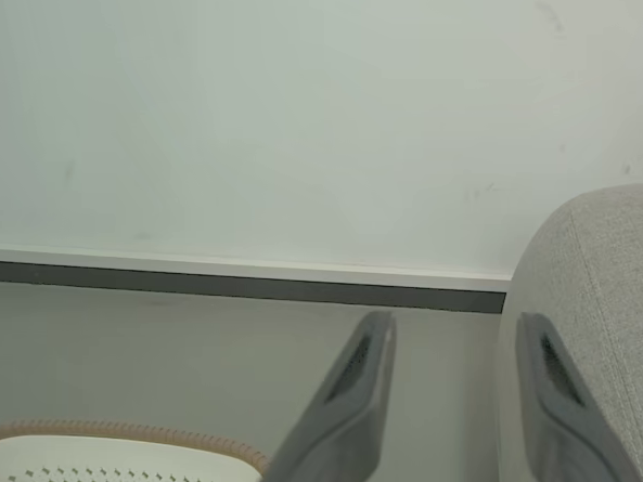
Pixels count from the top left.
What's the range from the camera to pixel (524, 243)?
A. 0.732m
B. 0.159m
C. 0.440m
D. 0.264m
A.

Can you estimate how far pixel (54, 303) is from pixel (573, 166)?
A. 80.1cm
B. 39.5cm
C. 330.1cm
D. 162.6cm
A.

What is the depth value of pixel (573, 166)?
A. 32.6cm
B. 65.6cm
B.

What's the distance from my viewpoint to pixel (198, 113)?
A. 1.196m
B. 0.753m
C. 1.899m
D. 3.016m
B.

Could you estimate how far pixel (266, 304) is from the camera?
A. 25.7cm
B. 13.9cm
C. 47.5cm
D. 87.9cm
D.

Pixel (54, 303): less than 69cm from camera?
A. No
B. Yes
A.

